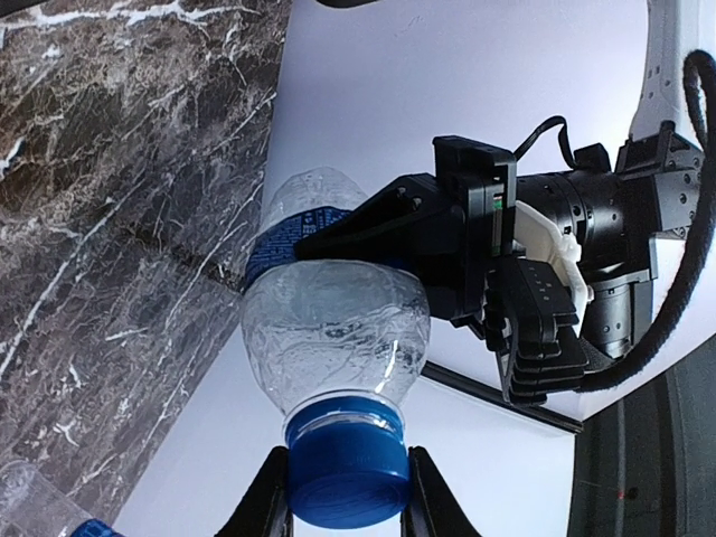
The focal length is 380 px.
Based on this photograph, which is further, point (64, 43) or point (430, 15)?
point (430, 15)

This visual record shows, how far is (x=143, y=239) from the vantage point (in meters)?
0.35

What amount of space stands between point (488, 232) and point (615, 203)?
101 millimetres

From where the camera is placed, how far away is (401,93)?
48.7 centimetres

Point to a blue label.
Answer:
[275,246]

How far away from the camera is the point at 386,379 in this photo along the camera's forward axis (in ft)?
0.35

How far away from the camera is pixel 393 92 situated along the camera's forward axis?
19.25 inches

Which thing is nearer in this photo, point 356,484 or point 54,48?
point 356,484

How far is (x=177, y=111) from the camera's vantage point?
1.026ft

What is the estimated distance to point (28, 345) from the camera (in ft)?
0.76

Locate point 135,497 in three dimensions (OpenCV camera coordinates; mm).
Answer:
(-396, 426, 555)

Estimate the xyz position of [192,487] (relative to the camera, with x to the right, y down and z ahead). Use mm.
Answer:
(-292, 412, 605)

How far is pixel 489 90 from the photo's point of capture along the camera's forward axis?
44.0 centimetres

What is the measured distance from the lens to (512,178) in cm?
15.6

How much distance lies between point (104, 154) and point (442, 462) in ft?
2.74

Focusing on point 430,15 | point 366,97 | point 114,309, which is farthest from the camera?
point 366,97

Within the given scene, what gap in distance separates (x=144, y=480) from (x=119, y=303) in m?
0.46

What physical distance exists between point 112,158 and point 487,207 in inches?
10.84
